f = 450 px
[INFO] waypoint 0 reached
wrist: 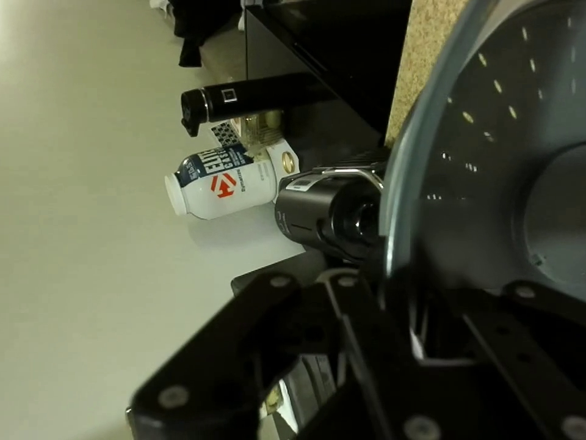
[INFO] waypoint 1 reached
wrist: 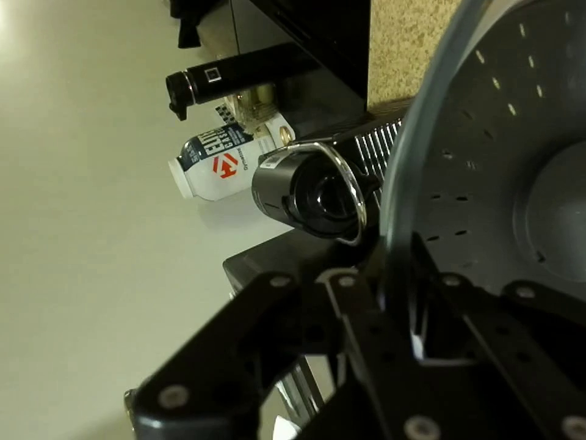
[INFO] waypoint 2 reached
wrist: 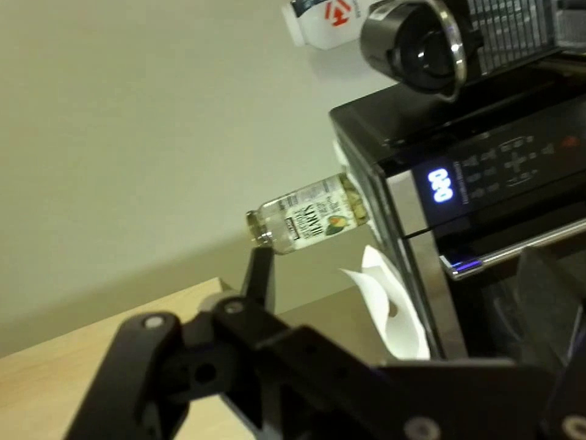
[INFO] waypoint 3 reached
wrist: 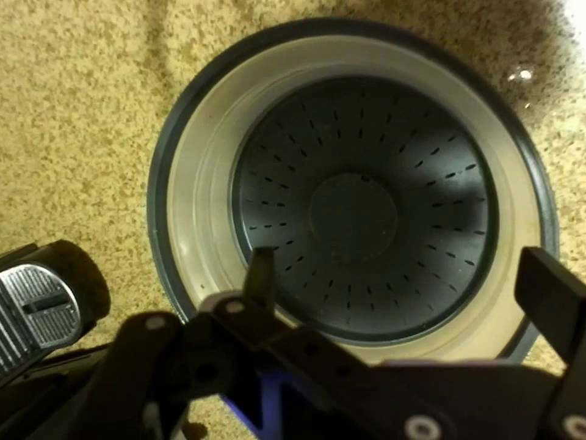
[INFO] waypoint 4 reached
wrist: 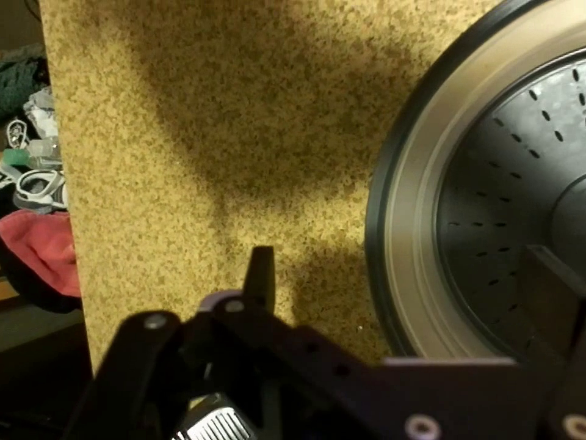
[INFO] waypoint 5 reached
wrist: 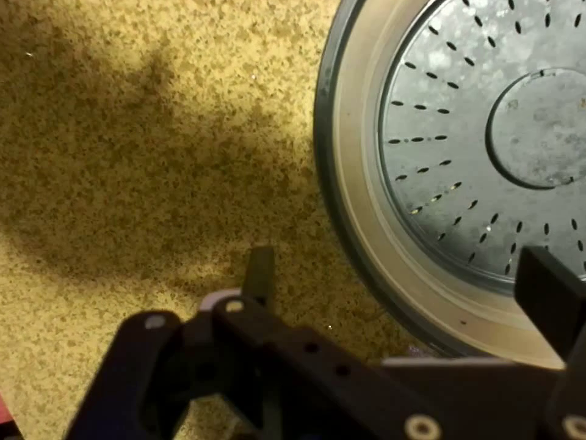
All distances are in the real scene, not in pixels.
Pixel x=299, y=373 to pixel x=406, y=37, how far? approximately 0.234 metres
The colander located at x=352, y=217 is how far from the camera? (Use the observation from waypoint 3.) approximately 0.345 metres
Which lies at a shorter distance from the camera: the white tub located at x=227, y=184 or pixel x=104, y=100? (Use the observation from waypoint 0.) the white tub located at x=227, y=184
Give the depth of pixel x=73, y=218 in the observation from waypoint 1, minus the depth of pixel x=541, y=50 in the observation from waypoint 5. 1.011 metres
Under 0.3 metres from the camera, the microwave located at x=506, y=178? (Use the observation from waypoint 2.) no
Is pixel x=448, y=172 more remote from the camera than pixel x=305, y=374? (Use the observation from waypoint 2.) yes
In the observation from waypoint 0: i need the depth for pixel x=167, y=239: approximately 1.262 metres
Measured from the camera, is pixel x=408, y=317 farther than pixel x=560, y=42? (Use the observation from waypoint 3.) yes
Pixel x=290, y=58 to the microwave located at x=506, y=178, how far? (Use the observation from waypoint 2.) approximately 0.937 metres
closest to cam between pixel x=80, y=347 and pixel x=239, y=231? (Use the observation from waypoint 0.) pixel x=80, y=347
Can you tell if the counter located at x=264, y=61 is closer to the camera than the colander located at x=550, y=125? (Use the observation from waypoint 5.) no
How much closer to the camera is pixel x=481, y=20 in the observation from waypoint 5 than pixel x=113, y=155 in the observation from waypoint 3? 0.170 metres
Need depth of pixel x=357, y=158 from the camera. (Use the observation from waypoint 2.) approximately 0.549 metres
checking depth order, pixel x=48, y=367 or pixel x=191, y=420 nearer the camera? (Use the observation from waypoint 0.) pixel x=191, y=420
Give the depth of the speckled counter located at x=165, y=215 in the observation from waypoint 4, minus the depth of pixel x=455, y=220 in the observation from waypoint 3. 0.126 metres
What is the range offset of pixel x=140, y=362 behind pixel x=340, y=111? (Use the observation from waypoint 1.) approximately 0.209 metres
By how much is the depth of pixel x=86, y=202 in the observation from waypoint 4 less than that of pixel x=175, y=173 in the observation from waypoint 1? 0.785 metres
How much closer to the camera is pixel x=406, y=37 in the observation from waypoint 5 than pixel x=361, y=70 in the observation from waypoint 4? 0.068 metres
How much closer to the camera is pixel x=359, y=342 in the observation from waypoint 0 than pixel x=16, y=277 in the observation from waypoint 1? 1.041 metres
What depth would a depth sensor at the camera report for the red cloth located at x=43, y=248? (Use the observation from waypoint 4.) approximately 0.721 metres
